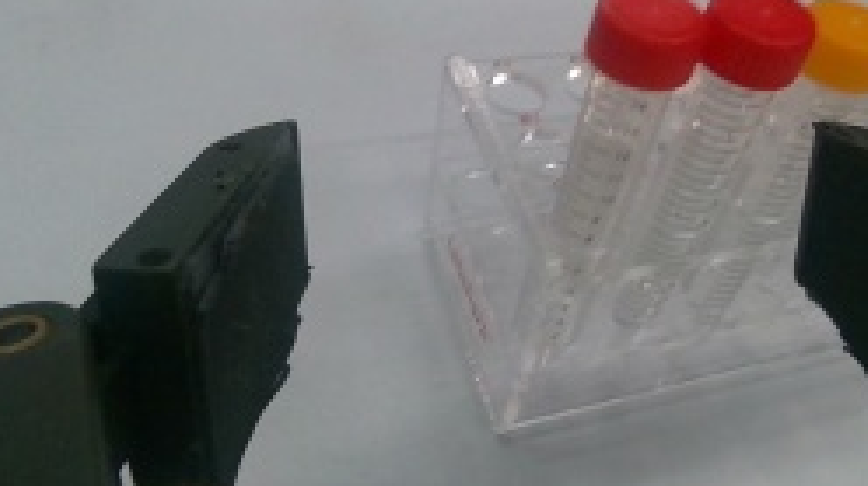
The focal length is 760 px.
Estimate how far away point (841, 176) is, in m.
0.096
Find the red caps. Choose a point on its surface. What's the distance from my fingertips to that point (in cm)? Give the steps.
Where the fingertips would meet: pixel (544, 203), depth ≈ 11.2 cm
Red caps: pixel (698, 36), depth ≈ 13.8 cm
Ahead = object depth − fingertip depth = 13.8 − 11.2 = 2.6 cm
Right of the fingertips ≈ 3.0 cm
Down from the fingertips ≈ -2.9 cm
Distance = √(ahead² + right² + down²) = √(2.6² + 3.0² + (-2.9)²) = 4.9 cm
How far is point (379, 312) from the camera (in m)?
0.233
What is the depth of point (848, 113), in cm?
16.2
